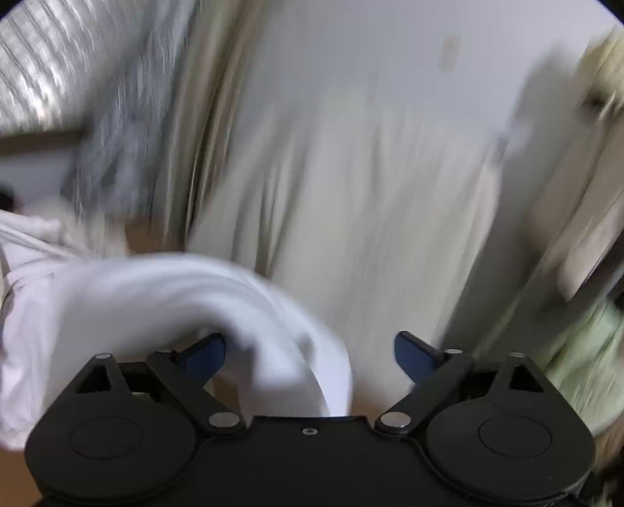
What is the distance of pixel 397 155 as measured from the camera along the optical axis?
655mm

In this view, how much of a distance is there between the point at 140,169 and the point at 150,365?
121.4 centimetres

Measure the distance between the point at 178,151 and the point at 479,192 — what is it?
1110 millimetres

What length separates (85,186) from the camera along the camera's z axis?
845mm

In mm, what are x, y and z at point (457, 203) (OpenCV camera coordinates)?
(337, -163, 625)

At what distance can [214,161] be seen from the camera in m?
1.12

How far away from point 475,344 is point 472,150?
568 mm

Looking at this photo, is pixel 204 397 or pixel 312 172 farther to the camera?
pixel 312 172

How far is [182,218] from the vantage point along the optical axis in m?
1.21

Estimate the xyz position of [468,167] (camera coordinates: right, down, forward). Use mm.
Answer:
(369, -253, 605)

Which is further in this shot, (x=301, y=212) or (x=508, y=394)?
(x=301, y=212)

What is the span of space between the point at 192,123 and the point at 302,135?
610 mm

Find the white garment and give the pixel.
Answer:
[175, 289]

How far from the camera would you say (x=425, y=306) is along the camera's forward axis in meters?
0.68

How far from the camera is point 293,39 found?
942 mm

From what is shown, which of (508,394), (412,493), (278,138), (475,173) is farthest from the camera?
(278,138)

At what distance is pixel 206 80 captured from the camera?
96.4 centimetres

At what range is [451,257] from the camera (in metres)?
0.65
